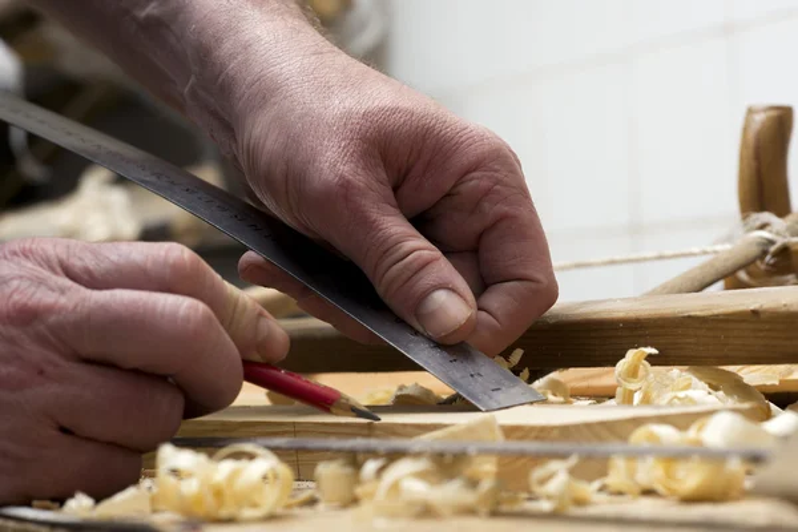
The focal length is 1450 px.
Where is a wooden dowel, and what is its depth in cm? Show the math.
Location: (765, 180)
Edges: (760, 283), (768, 107)
Span in the image = √((768 − 760)² + (283 − 107)²) = 176 px
True span ≈ 11.5 cm
Depth = focal length × true span ÷ span in the image = 1450 × 11.5 ÷ 176 = 94.7 cm
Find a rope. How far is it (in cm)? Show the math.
Location: (643, 257)
Edges: (555, 266), (732, 246)
Span in the image = √((732 − 555)² + (266 − 246)²) = 178 px
True span ≈ 11.7 cm
Depth = focal length × true span ÷ span in the image = 1450 × 11.7 ÷ 178 = 95.3 cm
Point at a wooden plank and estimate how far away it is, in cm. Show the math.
Location: (446, 416)
Edges: (178, 432), (745, 412)
Span in the image = √((745 − 178)² + (432 − 412)²) = 567 px
True span ≈ 24.3 cm
Depth = focal length × true span ÷ span in the image = 1450 × 24.3 ÷ 567 = 62.1 cm
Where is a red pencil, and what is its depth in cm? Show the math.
Location: (305, 390)
Edges: (244, 367), (378, 418)
Span in the image = √((378 − 244)² + (418 − 367)²) = 143 px
True span ≈ 6.6 cm
Depth = focal length × true span ÷ span in the image = 1450 × 6.6 ÷ 143 = 66.9 cm
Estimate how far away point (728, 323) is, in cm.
67.3
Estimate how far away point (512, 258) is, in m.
0.752
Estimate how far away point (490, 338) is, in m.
0.720
